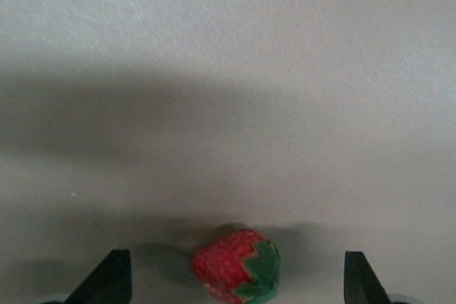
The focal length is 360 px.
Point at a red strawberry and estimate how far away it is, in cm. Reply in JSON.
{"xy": [236, 268], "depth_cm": 14.5}
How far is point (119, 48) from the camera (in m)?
0.133
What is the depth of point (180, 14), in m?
0.138
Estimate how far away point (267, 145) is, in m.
0.162
